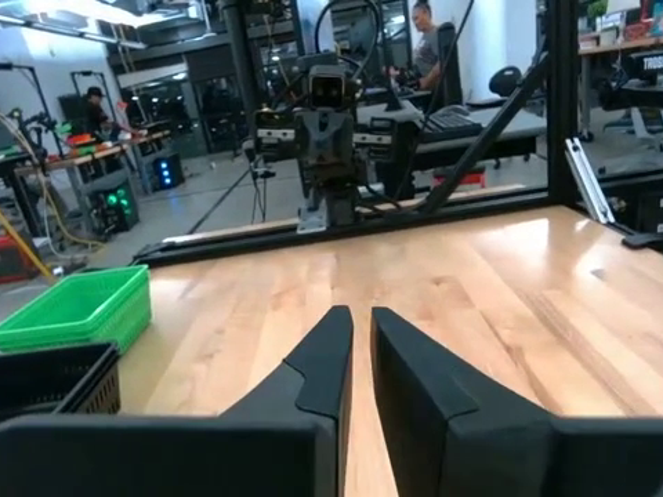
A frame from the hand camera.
closest to cam between the surface at (x=662, y=262) and the surface at (x=72, y=131)?
Answer: The surface at (x=662, y=262), I think.
How far is the surface at (x=435, y=275) from where the picture was taken?
Answer: That's 0.562 m.
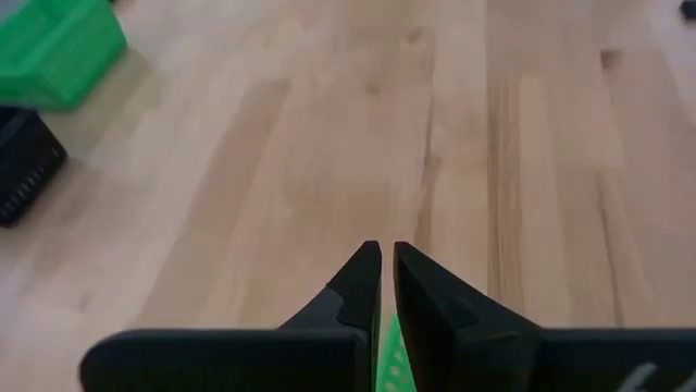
closest to cam between the surface at (x=300, y=194) and the surface at (x=385, y=34)?
Answer: The surface at (x=300, y=194), I think.
How far is the surface at (x=54, y=284) from where the picture was taken?
Answer: That's 0.277 m.
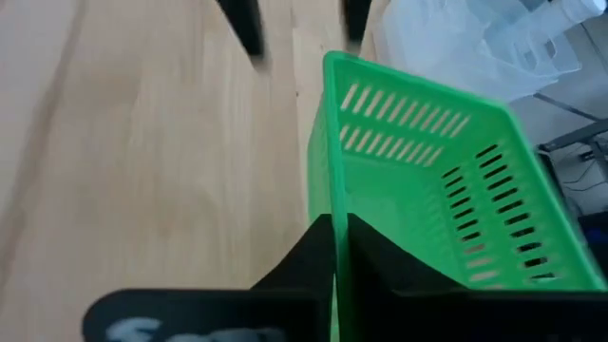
closest to cam between the surface at (x=287, y=113) and the surface at (x=198, y=251)?
Answer: The surface at (x=198, y=251), I think.
How far is the surface at (x=554, y=53) from where the picture was taken?
Answer: That's 0.370 m.
